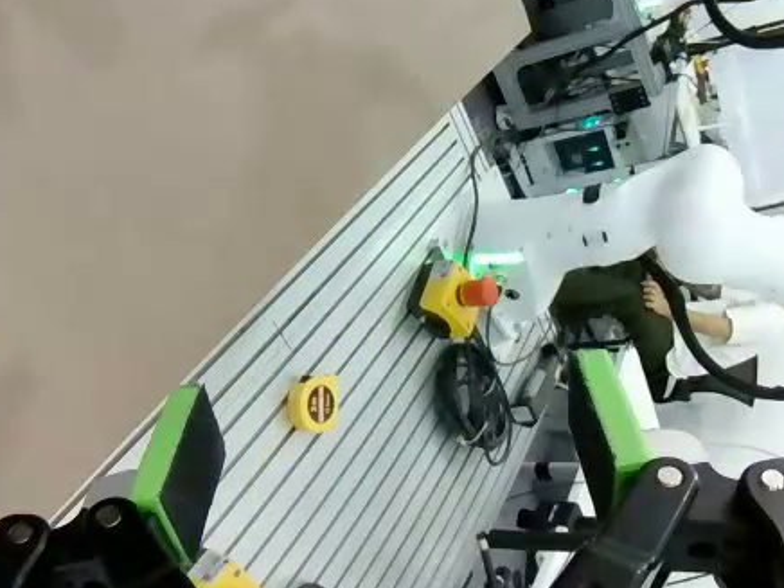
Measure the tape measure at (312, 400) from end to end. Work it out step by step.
Real span ≈ 5.7 cm
Edges: (312, 378), (312, 432)
Span in the image = 432 - 378 = 54 px
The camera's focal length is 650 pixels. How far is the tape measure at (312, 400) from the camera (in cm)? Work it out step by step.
Distance = focal length · real span / span in the image = 650 · 5.7 / 54 = 68.6 cm
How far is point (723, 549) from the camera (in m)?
0.083
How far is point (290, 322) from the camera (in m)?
0.684
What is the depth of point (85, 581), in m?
0.091
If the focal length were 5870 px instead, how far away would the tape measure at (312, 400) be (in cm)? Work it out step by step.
Distance = focal length · real span / span in the image = 5870 · 5.7 / 54 = 619.6 cm
